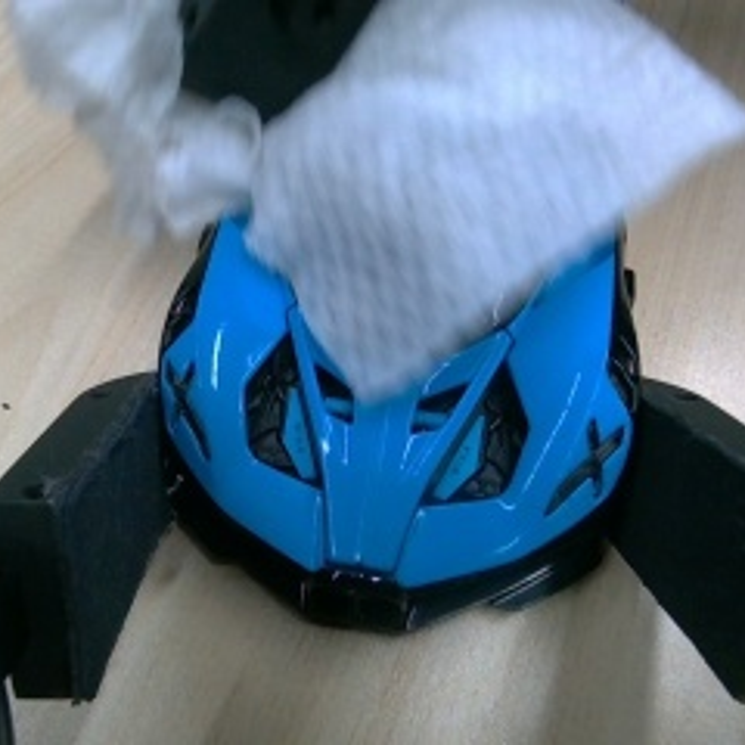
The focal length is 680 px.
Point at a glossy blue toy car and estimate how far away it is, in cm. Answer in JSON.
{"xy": [401, 507], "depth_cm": 8.9}
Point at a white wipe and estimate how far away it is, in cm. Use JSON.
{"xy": [507, 116], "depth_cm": 8.6}
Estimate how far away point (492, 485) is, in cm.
8.9
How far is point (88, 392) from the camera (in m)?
0.085
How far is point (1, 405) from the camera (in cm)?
12.0
